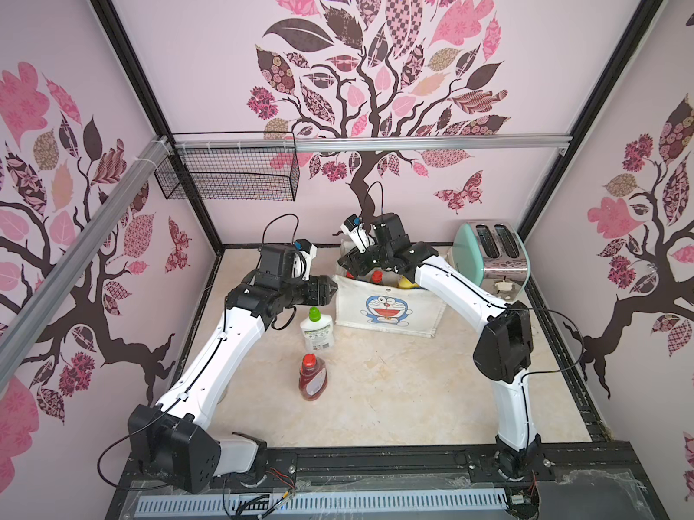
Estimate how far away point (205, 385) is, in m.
0.433
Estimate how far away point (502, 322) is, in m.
0.584
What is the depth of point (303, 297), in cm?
67.6
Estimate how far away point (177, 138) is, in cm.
93.3
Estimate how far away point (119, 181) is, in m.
0.755
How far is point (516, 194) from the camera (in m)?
1.149
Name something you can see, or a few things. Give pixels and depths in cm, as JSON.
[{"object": "dark red soap bottle", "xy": [312, 378], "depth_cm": 77.4}, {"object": "black corner frame post", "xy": [165, 131], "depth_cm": 88.9}, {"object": "black wire basket", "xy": [265, 162], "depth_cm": 95.9}]
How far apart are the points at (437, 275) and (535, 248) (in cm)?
77.6
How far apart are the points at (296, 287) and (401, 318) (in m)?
0.381
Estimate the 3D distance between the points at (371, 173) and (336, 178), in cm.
12.2
